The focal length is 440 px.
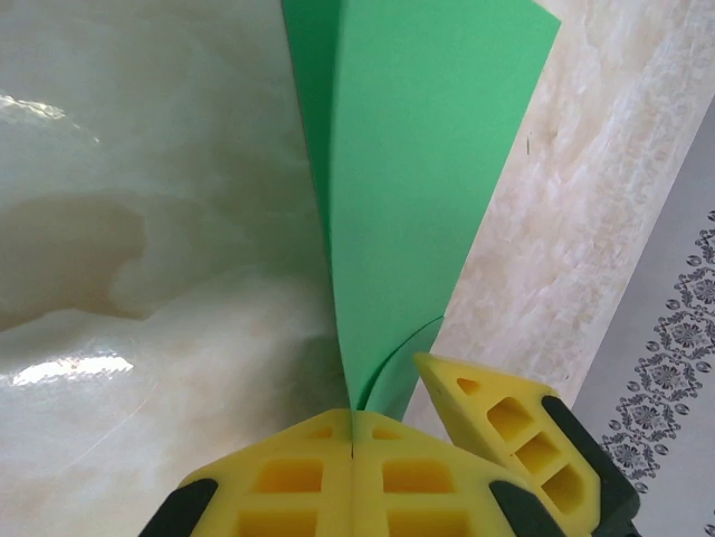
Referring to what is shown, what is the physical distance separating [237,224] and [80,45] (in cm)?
4.7

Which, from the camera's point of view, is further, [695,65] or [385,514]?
[695,65]

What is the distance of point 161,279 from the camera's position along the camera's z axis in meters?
0.100

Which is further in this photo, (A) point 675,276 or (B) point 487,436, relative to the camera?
(A) point 675,276

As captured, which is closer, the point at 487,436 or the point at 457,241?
the point at 487,436

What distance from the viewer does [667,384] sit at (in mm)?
565

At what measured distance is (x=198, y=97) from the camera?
0.091 metres

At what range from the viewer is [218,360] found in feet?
0.394

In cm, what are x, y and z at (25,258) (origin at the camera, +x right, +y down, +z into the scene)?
(-6.0, -0.2, 8.0)

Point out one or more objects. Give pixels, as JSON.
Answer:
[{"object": "sheet", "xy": [412, 168]}]

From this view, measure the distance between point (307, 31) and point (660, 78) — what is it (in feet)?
1.080

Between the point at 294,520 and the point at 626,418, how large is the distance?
669 millimetres

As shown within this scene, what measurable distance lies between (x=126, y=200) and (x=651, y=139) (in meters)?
0.409

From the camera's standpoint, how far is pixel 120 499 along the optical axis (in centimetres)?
11.4

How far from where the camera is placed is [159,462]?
0.118 metres

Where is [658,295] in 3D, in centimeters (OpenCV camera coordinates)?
(40.3, 3.1, 56.8)

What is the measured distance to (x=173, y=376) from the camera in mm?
112

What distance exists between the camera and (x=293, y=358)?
0.141 metres
